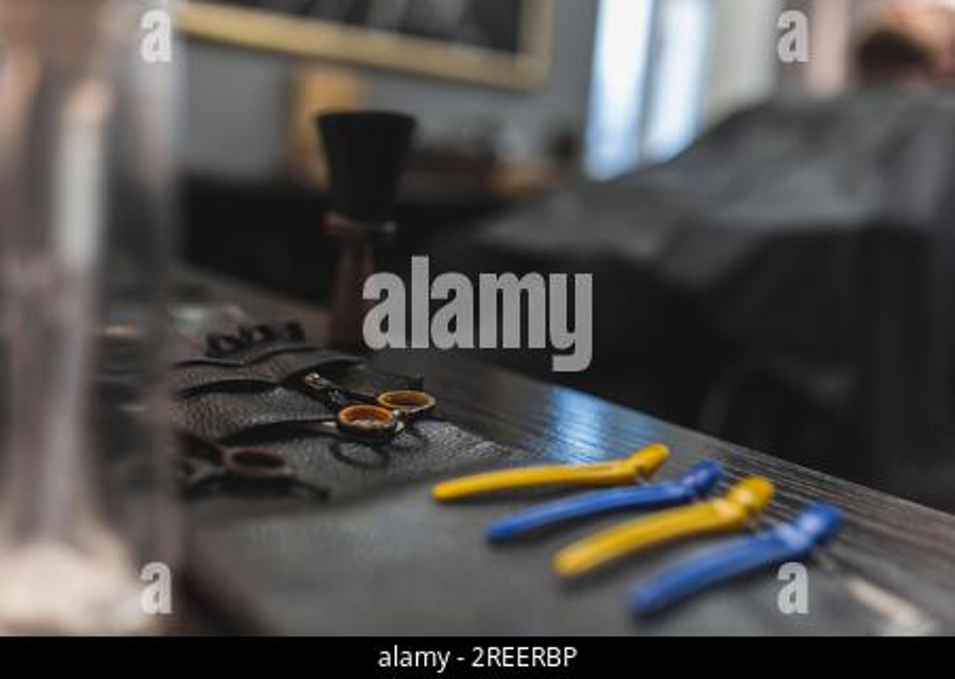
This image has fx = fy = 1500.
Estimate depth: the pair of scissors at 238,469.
approx. 65.9cm
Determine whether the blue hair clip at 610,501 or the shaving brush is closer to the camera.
the blue hair clip
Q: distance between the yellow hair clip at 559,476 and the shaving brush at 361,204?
approx. 32.4cm
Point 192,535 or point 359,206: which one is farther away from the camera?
point 359,206
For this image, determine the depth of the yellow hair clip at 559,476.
approx. 68.7cm
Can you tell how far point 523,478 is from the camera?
approx. 67.8cm
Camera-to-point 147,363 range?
approx. 61.5cm
